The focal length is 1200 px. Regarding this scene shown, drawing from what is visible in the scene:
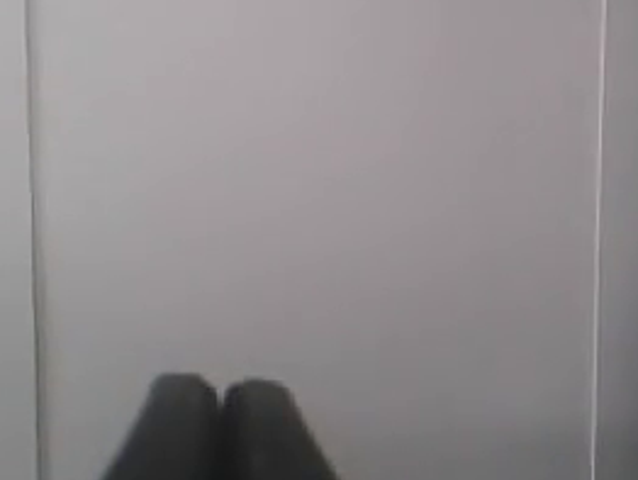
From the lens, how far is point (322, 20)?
94.0 centimetres

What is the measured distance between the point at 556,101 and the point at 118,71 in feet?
1.136

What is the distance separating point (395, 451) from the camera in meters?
0.995

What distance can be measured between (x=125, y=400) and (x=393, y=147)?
29.8 centimetres

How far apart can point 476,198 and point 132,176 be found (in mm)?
274

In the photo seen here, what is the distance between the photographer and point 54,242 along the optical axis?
0.959 m

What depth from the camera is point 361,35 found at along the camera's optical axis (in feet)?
3.094

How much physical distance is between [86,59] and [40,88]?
0.145ft

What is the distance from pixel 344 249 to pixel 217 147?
0.427ft

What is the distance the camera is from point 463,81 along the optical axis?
950 millimetres

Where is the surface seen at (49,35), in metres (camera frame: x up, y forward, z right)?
(0.163, 0.935, -0.214)

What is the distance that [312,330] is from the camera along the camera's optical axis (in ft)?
3.202

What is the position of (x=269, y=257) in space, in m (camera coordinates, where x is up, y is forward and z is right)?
(-0.014, 0.965, -0.040)

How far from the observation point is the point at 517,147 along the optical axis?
96.0cm

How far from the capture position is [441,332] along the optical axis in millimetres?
981

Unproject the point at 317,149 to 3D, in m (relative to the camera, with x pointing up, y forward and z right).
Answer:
(0.072, 0.954, -0.001)

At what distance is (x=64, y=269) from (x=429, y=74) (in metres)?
0.331

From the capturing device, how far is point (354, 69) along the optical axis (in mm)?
946
